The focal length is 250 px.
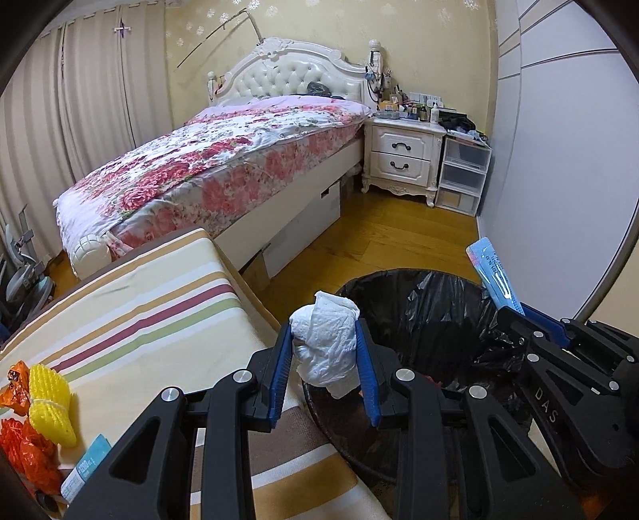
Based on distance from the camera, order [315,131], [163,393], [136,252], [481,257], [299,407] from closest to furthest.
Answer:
[163,393]
[299,407]
[481,257]
[136,252]
[315,131]

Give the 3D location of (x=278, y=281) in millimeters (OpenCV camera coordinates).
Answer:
(-197, 57, 1091)

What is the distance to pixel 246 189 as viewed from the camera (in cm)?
72.0

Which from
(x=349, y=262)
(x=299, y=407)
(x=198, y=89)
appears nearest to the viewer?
(x=299, y=407)

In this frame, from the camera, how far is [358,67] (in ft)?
4.580

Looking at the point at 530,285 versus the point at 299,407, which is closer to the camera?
the point at 299,407

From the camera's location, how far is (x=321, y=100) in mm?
1322

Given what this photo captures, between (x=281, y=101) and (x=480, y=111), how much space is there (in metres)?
1.485

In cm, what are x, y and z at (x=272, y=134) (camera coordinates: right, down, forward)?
(-18.6, -49.8, 80.1)

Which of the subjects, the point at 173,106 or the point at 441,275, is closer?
the point at 441,275

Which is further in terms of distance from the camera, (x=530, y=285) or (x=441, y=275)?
(x=530, y=285)

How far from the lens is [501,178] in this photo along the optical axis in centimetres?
95.5

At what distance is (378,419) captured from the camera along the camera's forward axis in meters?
0.064

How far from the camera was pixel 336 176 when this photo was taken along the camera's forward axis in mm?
1300

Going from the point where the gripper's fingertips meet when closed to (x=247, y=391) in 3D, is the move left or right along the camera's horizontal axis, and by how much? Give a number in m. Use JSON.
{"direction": "left", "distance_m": 0.025}

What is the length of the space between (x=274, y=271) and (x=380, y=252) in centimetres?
53.2

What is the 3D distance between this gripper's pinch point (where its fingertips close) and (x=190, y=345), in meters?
0.107

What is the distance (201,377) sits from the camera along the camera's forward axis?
0.465ft

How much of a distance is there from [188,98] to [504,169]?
3336 millimetres

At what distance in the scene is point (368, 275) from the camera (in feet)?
1.019

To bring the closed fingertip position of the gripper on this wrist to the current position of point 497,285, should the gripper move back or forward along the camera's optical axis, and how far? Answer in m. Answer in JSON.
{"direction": "forward", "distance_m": 0.020}

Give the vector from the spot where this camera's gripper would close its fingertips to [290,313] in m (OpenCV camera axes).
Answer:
(-0.128, 0.142, 0.827)

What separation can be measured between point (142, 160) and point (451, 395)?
1.179 m

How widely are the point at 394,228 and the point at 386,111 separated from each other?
0.862 meters

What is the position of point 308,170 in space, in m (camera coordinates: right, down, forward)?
(-0.064, -0.428, 1.003)

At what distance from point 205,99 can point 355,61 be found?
1820 mm

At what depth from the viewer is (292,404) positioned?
0.429ft
